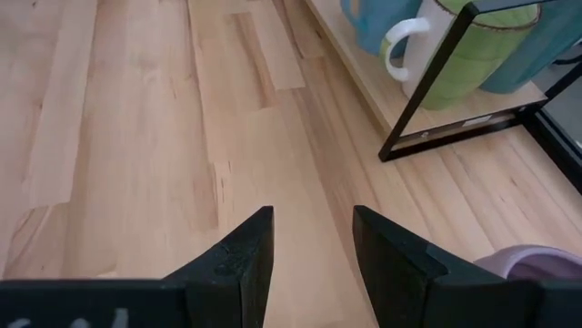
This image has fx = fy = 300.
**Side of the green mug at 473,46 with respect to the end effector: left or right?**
Should be right.

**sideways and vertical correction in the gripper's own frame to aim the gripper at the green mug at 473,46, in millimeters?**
It's 136 mm right and 63 mm up.

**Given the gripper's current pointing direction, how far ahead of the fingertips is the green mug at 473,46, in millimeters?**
155 mm in the pointing direction.

